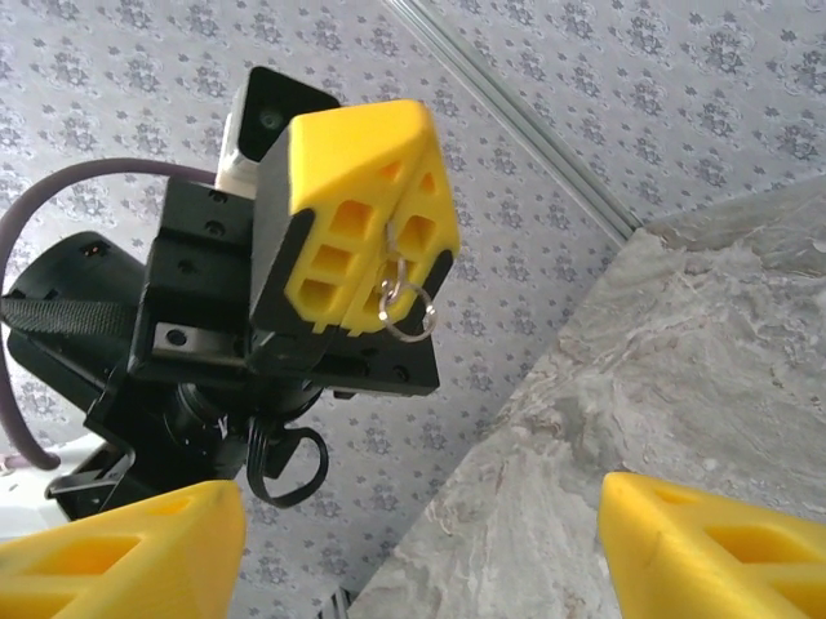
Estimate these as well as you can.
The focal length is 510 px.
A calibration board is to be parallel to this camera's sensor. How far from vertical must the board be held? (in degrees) 10
